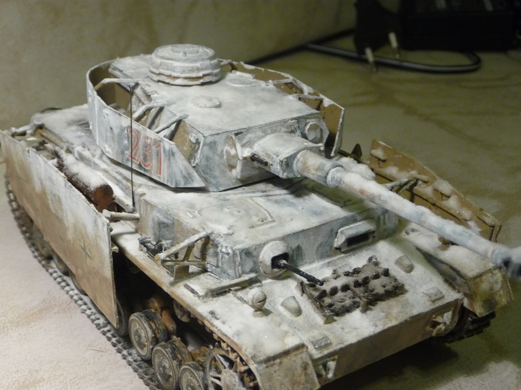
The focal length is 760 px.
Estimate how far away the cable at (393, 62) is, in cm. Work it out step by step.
Edge pixels: (311, 50), (481, 61)
Actual size ≈ 11.6 cm
Size in pixels = √((481 - 311)² + (61 - 50)²) = 170 px
Distance = focal length × actual size / size in pixels = 760 × 11.6 / 170 = 51.9 cm
